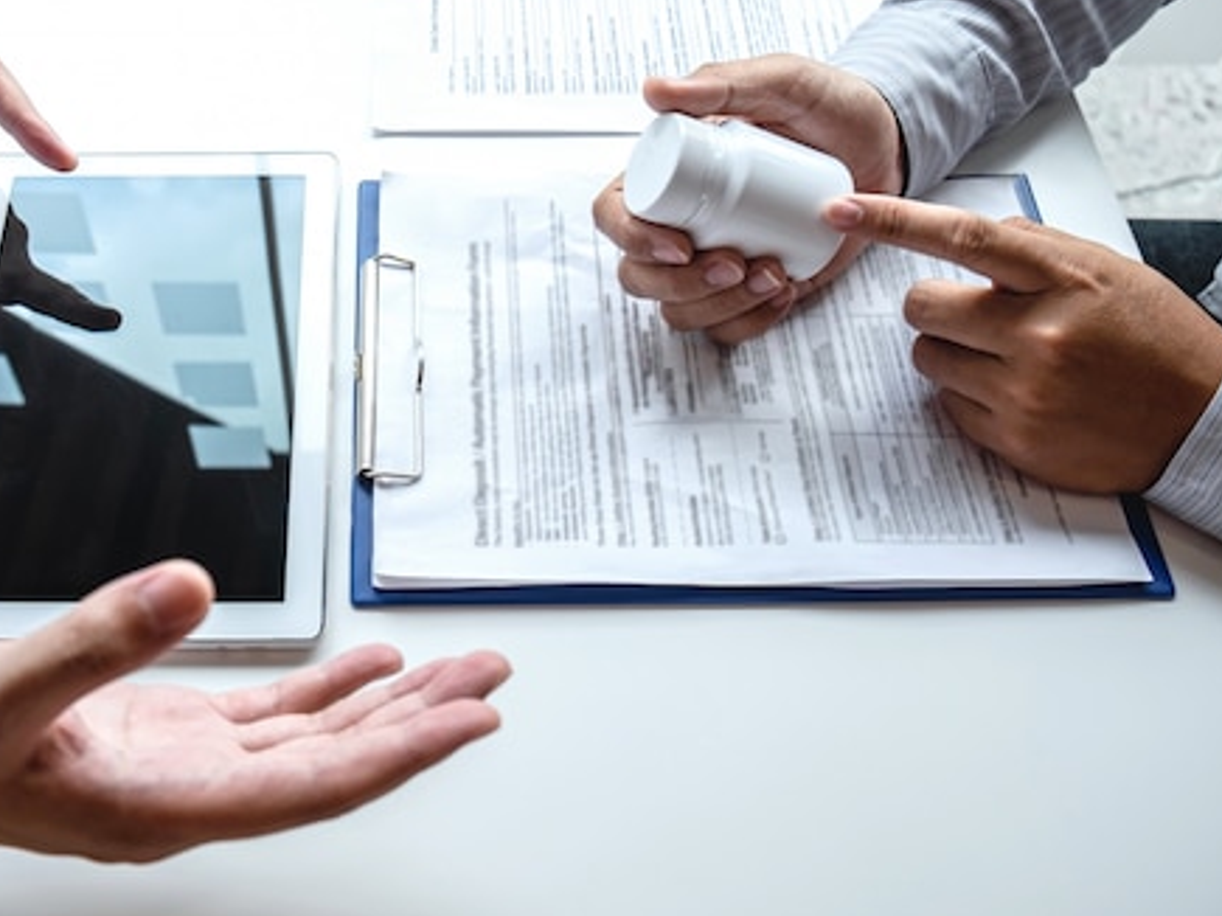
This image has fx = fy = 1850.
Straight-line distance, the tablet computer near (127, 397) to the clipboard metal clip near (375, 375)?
Estimated: 4.0 inches.

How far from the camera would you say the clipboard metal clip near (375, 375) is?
29.7 inches.

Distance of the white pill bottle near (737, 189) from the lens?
It's about 27.9 inches away.

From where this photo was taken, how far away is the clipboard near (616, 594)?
Looks like 27.6 inches.

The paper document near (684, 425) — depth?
The depth is 29.3 inches.

